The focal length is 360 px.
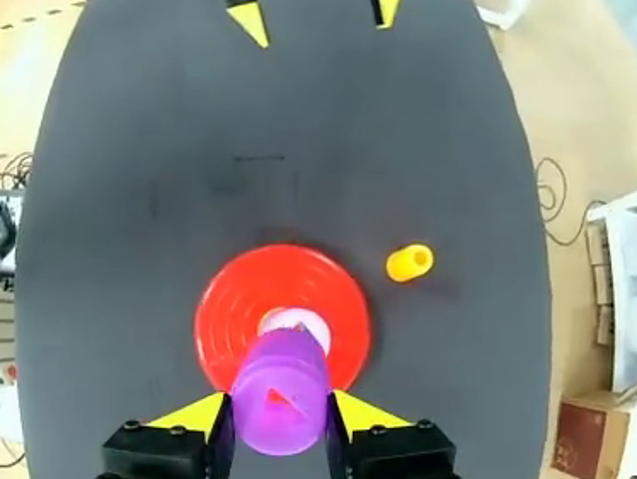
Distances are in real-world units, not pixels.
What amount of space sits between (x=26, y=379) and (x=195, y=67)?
17.31 inches

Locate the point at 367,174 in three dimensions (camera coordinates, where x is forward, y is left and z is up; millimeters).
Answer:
(394, -54, 72)

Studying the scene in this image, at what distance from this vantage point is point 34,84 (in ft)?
3.750

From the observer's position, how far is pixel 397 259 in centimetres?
36.0

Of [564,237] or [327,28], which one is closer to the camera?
[327,28]

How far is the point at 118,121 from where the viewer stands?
0.373m

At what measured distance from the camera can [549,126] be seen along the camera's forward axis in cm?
133.7

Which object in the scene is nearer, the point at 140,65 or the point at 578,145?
the point at 140,65

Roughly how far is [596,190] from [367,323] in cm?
163.9

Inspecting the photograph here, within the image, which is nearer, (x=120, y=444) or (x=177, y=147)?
(x=120, y=444)

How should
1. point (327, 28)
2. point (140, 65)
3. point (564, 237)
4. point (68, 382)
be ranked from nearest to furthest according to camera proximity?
point (68, 382), point (140, 65), point (327, 28), point (564, 237)

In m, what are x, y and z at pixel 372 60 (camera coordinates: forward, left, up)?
(0.427, -0.073, 0.234)

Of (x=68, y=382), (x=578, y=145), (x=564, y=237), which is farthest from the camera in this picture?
(x=578, y=145)

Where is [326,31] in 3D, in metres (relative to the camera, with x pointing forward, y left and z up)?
(0.429, -0.015, 0.281)

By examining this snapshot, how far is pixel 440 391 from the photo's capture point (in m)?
0.357

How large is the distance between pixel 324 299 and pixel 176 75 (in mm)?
324

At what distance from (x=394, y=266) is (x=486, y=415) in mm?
215

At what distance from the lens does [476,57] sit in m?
0.453

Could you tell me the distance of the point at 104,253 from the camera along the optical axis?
1.125 feet

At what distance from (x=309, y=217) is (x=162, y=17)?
366 mm

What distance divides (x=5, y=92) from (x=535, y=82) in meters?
2.517

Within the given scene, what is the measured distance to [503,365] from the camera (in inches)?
14.58

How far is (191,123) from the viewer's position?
382mm
